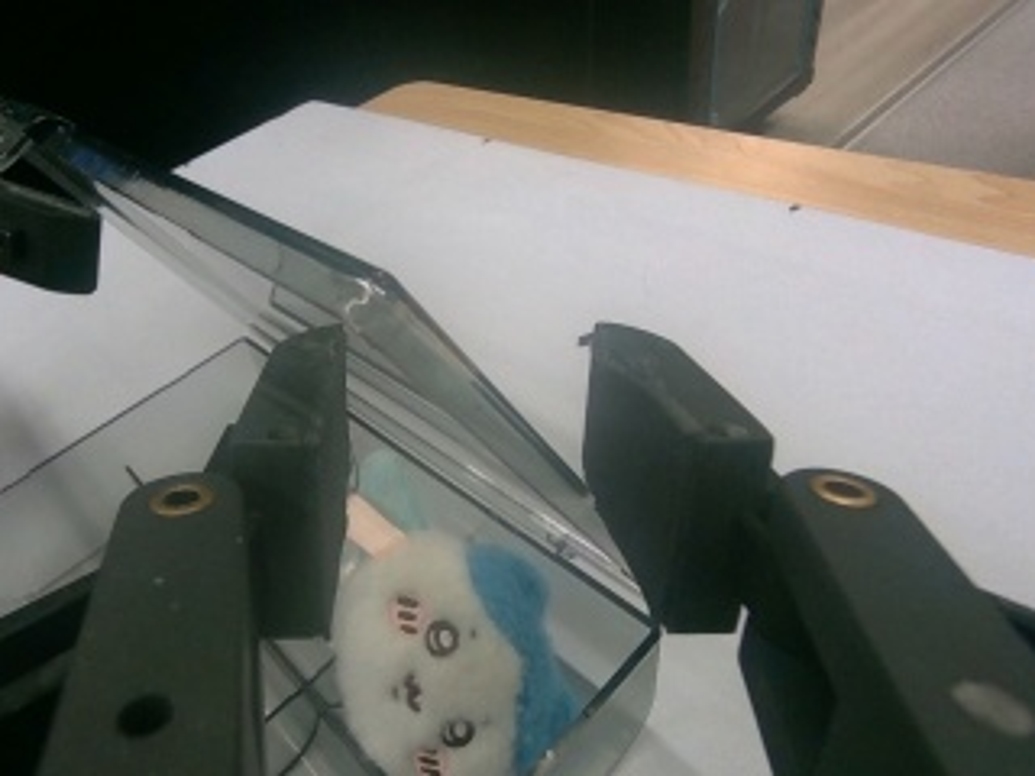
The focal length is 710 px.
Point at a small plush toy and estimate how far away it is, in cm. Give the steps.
Pixel: (447, 664)
Edge pixels: (334, 653), (554, 653)
Size in pixels = 554 − 334 = 220 px
True size ≈ 5.1 cm
Depth = focal length × true size / size in pixels = 710 × 5.1 / 220 = 16.5 cm
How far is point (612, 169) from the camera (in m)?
0.396
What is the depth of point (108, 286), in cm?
41.2
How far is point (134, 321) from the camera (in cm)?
37.6
